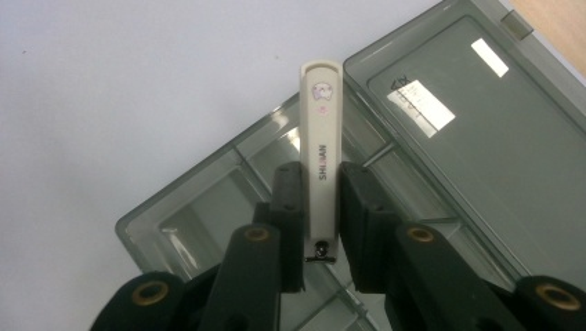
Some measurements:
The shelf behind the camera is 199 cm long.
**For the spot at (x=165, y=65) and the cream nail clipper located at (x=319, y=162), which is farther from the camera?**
spot at (x=165, y=65)

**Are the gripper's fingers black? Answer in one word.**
Yes

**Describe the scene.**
A black gripper holds a cream nail clipper upright in the frame. Behind it, a see-through grey plastic case with divided compartments lies on a white surface. A bit of wood-coloured surface shows in the top right corner.

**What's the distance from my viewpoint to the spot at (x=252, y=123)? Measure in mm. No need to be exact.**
188

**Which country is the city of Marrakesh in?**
Morocco

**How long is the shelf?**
The shelf is 199 cm long.

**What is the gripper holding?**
A cream nail clipper

